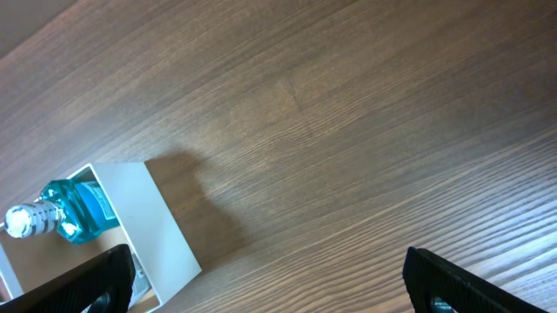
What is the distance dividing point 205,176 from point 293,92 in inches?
6.80

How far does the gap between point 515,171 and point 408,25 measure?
0.224 m

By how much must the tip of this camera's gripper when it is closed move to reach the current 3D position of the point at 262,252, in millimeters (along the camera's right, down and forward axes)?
(-19, 101, 299)

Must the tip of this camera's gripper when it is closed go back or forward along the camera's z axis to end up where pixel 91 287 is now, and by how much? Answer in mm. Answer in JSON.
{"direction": "back", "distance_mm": 24}

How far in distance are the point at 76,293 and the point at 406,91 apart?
0.385 metres

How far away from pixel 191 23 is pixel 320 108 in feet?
0.756

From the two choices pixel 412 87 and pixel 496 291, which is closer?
pixel 496 291

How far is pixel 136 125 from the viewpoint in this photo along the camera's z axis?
1.411 ft

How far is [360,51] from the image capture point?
373 millimetres

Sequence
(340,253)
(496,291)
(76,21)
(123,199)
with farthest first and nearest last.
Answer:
(76,21), (340,253), (123,199), (496,291)

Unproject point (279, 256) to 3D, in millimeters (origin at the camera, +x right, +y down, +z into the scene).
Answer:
(5, 139, 390)

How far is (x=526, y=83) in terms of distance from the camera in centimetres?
33.8

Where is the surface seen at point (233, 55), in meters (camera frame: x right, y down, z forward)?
(-0.061, -0.144, 0.404)

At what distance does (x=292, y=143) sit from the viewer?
388 mm

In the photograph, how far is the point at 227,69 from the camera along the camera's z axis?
405mm

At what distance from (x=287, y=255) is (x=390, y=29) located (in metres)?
0.332

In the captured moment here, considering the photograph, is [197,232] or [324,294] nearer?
[324,294]

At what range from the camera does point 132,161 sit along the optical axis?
1.414ft

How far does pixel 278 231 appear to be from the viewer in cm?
39.0

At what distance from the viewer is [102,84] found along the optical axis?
0.442 m

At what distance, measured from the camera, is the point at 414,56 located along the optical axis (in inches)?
14.22

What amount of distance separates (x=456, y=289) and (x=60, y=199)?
359 millimetres

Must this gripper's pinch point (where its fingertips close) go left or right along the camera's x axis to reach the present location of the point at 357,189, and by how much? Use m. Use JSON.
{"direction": "right", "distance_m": 0.107}

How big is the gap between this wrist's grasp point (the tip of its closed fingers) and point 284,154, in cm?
29.7

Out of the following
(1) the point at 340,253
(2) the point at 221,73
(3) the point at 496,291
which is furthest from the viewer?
(2) the point at 221,73

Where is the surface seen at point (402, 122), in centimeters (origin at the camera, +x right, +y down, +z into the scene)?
(16.3, -4.3, 36.3)

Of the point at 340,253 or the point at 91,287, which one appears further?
the point at 340,253
